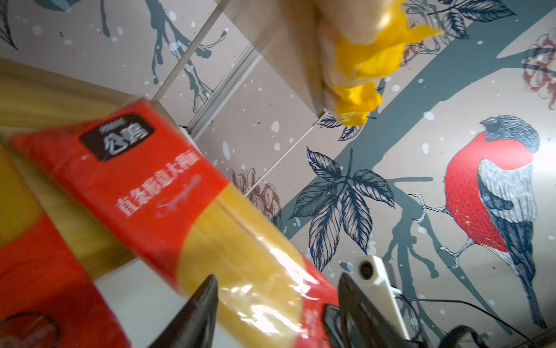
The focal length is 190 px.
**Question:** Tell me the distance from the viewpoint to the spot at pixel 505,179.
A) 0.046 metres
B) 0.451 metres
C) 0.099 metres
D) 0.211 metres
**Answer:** B)

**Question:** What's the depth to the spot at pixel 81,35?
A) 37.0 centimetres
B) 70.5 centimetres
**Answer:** A)

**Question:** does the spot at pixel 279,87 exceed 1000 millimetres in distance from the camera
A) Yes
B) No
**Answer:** B)

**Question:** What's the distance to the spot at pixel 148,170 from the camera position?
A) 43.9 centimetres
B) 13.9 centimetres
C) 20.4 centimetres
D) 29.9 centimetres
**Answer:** B)

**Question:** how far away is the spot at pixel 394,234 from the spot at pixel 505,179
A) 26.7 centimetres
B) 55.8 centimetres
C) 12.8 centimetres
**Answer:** A)

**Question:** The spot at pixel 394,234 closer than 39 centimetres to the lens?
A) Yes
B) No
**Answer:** B)

